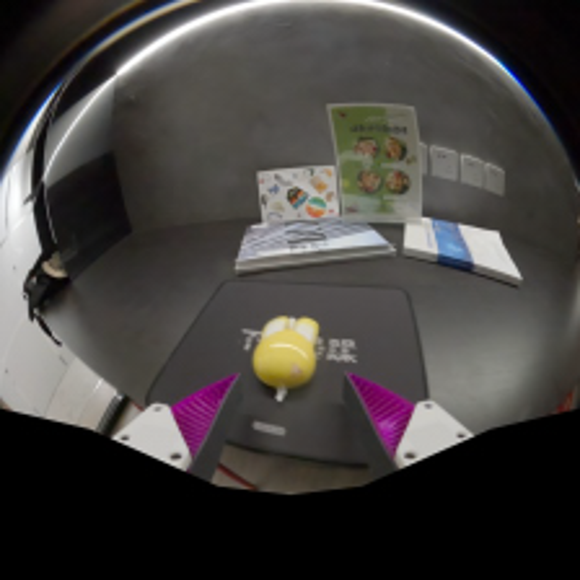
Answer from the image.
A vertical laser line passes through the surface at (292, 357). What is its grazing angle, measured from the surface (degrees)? 55
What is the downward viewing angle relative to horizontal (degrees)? 35
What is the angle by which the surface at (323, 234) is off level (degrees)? 1
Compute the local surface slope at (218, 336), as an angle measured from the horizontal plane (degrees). 1
